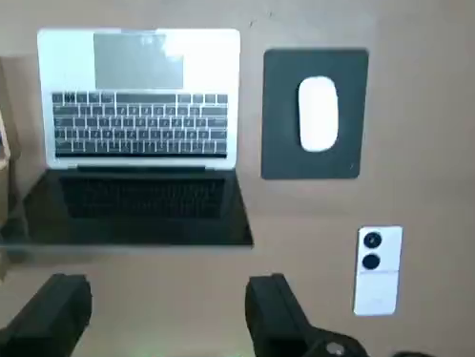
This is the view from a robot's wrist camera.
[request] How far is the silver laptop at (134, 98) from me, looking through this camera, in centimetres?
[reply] approximately 57.4 cm
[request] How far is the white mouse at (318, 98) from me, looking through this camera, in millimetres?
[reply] approximately 560 mm
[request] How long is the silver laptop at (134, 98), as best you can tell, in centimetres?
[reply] approximately 30.5 cm
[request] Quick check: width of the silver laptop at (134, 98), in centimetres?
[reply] approximately 20.7 cm
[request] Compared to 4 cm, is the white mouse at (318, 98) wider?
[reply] yes
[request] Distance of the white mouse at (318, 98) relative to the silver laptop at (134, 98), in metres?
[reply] approximately 0.282 m
